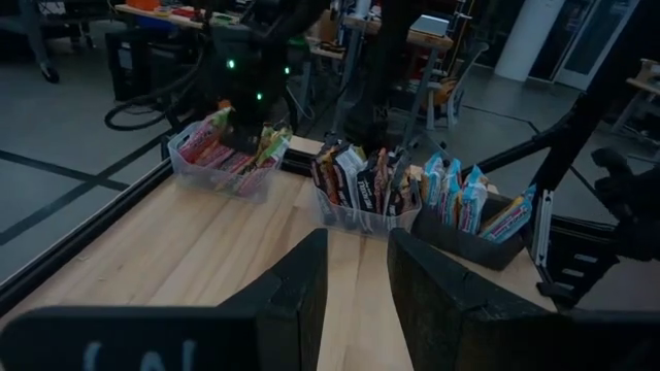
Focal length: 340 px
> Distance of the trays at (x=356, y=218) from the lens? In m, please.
0.59 m.
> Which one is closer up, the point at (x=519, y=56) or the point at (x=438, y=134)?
The point at (x=438, y=134).
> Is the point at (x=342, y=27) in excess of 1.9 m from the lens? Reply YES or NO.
YES.
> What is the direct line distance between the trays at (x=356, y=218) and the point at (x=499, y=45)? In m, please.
5.78 m.
